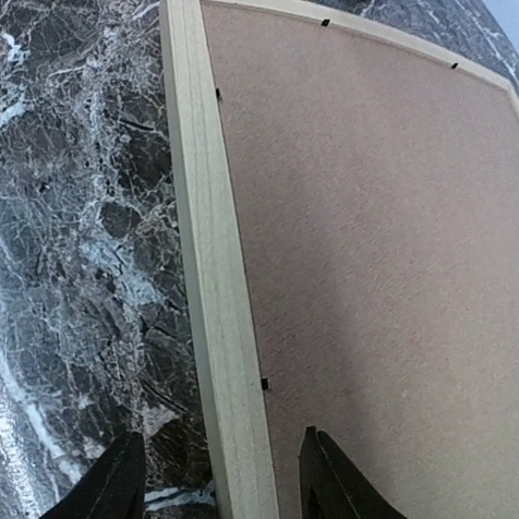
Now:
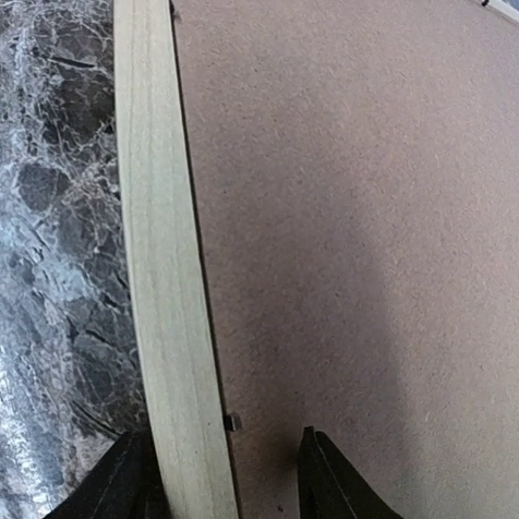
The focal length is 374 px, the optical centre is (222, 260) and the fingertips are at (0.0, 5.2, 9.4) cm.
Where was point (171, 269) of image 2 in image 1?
[226, 279]
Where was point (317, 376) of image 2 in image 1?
[322, 356]
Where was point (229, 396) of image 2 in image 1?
[263, 368]
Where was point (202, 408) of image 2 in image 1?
[247, 373]
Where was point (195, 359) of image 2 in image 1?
[242, 339]
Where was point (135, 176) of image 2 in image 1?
[201, 216]
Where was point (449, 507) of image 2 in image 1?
[432, 471]
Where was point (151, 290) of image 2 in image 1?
[213, 292]
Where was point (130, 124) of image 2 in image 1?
[195, 180]
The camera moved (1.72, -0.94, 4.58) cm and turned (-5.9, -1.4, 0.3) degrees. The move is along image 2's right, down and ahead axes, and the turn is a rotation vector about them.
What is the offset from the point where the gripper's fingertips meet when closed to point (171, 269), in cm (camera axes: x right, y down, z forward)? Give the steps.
In image 1: (226, 279)
Lens distortion: small
With the camera's turn undone = (226, 279) rotated by (5.9, 1.4, -0.3) degrees = (235, 240)
Disparity in x = 235 - 171 = 64 px
Pixels from centre = 235 - 222 = 13 px
Depth = (focal length * move right - pixels from centre * move ahead) / disparity = (374 * 1.72 - 13 * 4.58) / 64 = (643.28 - 59.54) / 64 = 583.74 / 64 = 9.1 cm
Right of the camera = (x - centre x) * depth / focal length = (171 - 222) * 9.1 / 374 = -1.2 cm
Down from the camera = (y - centre y) * depth / focal length = (269 - 260) * 9.1 / 374 = 0.2 cm
Offset = (right, down, depth) - fingertips = (-1.2, 0.2, 9.1) - (0.0, 5.2, 9.4) = (-1.2, -5.0, -0.3) cm
Would the fingertips close on that exact spot? no
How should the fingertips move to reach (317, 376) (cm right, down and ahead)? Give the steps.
In image 1: (322, 356)
Lens distortion: small
With the camera's turn undone = (322, 356) rotated by (5.9, 1.4, -0.3) degrees = (330, 316)
Disparity in y = 316 - 376 = -60 px
Pixels from centre = 316 - 260 = 56 px
Depth = (focal length * move down - pixels from centre * move ahead) / disparity = (374 * (-0.94) - 56 * 4.58) / (-60) = (-351.56 - 256.48) / (-60) = -608.04 / (-60) = 10.1 cm
Right of the camera ~ 2.7 cm
Down from the camera ~ 3.3 cm
Offset = (right, down, depth) - fingertips = (2.7, 3.3, 10.1) - (0.0, 5.2, 9.4) = (2.7, -1.9, 0.7) cm
Would the fingertips close on that exact spot? maybe
